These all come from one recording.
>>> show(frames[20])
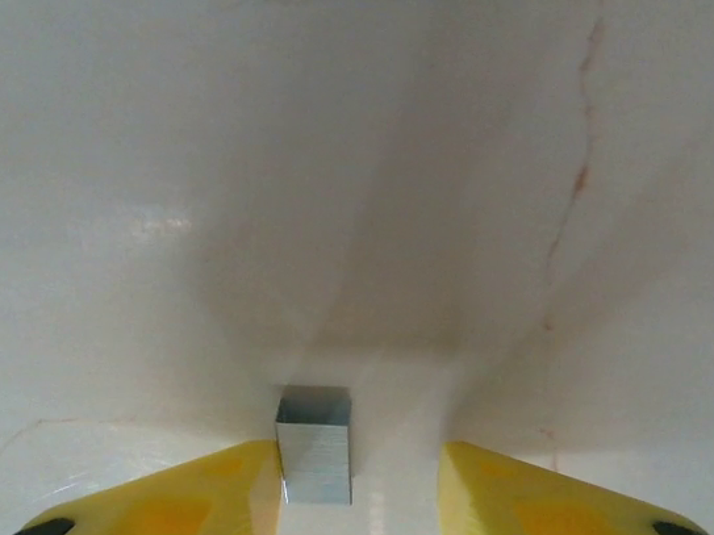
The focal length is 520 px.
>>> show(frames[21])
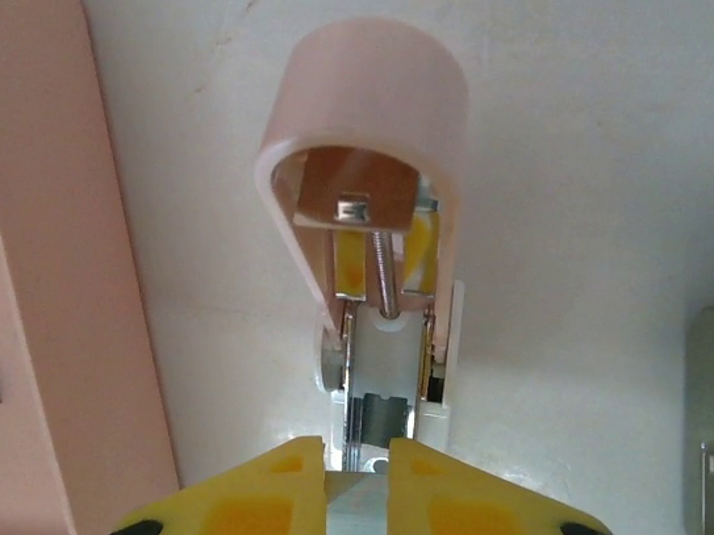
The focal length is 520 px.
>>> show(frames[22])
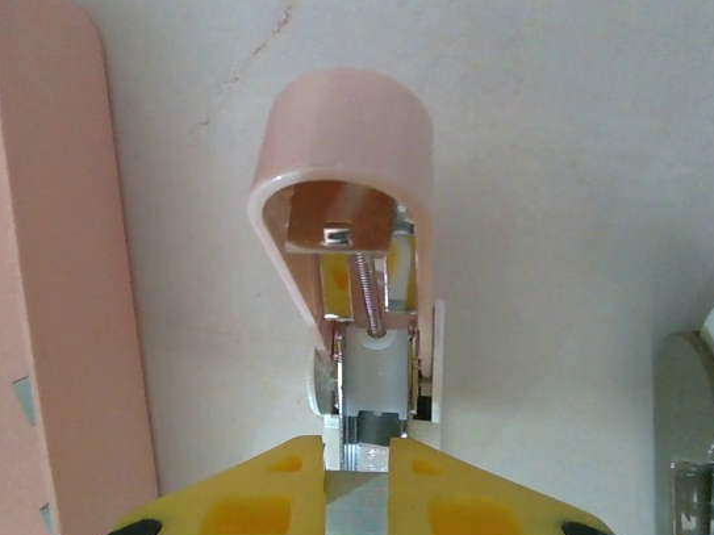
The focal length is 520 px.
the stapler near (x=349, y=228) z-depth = 6.3 cm
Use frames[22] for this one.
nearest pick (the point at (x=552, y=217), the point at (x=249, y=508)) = the point at (x=249, y=508)
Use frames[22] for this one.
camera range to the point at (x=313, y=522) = 6.3 cm
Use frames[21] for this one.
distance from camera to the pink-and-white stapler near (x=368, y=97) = 5.3 cm
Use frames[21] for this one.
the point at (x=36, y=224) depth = 9.3 cm
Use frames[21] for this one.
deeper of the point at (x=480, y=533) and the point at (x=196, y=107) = the point at (x=196, y=107)
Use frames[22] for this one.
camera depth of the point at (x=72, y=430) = 9.9 cm
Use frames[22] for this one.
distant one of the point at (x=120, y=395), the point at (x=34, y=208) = the point at (x=120, y=395)
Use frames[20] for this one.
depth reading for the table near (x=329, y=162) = 6.5 cm
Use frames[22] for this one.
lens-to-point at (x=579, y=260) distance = 11.6 cm
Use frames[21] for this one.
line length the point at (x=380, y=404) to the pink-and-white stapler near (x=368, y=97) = 6.5 cm
